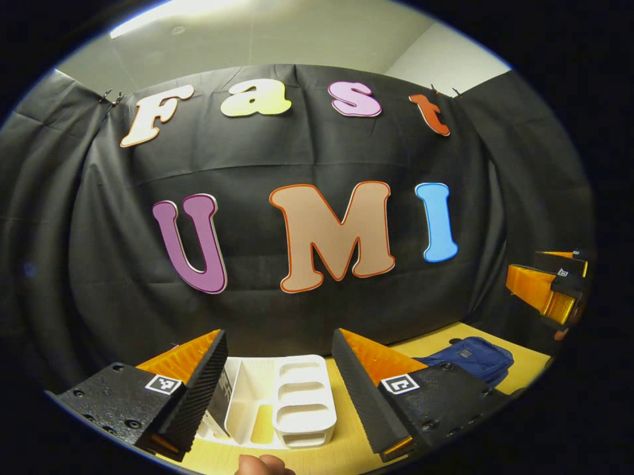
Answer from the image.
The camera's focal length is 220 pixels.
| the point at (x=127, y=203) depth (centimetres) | 49 |
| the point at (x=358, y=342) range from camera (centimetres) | 12 |
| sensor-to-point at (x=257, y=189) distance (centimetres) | 55 |
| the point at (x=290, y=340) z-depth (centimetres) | 60 |
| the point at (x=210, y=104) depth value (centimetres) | 55 |
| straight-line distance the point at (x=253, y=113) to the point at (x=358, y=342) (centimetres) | 75 |
